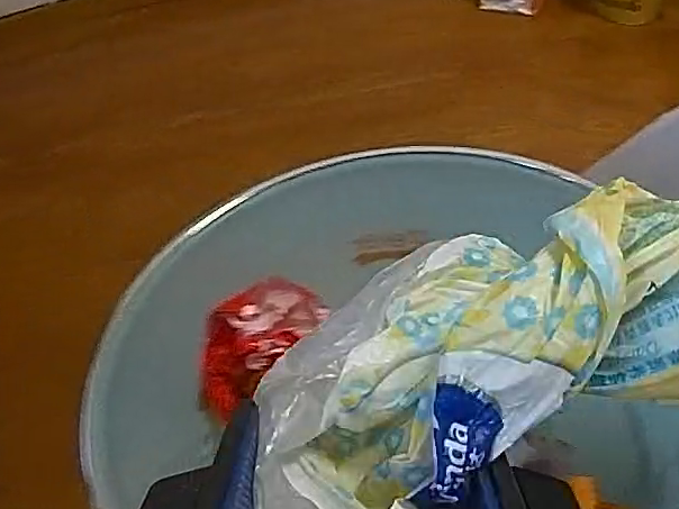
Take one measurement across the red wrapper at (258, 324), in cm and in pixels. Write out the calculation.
Actual size ~ 6.1 cm
Edge pixels: (201, 384), (297, 284)
Size in the image = sqrt((297 - 201)**2 + (384 - 284)**2) = 139 px
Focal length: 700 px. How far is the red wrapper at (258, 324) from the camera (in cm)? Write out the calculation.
Depth = focal length * actual size / size in the image = 700 * 6.1 / 139 = 30.7 cm
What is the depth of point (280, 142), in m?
1.35
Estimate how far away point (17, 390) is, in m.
0.98
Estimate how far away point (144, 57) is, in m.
1.66
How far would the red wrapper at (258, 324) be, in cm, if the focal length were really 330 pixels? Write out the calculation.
Depth = focal length * actual size / size in the image = 330 * 6.1 / 139 = 14.5 cm
